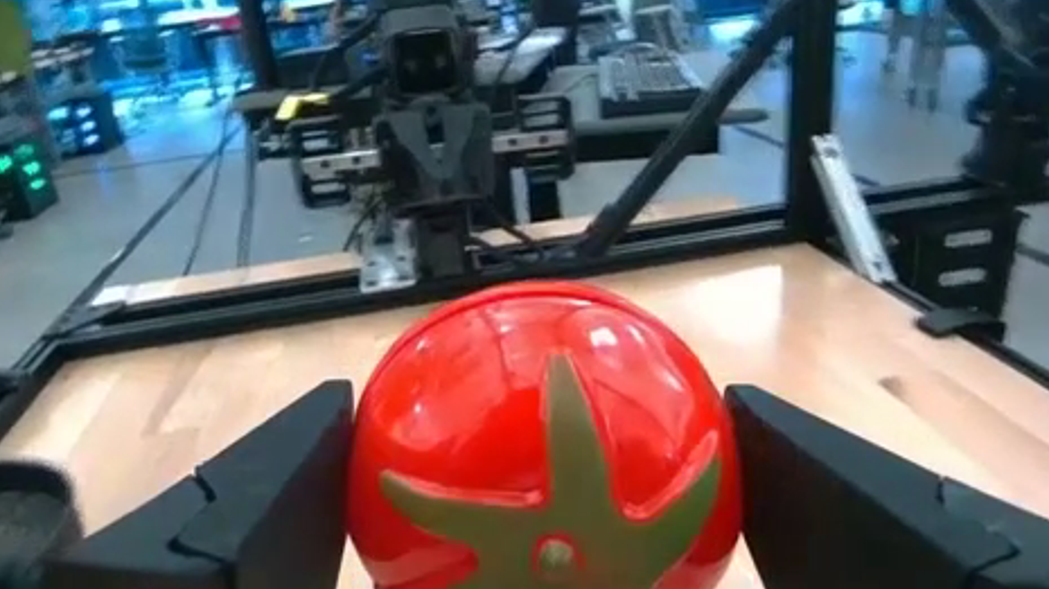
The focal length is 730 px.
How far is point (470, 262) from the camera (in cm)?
70.8
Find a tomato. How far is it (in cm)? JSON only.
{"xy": [540, 477], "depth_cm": 8.4}
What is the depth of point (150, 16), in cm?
482.4
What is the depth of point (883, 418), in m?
0.46
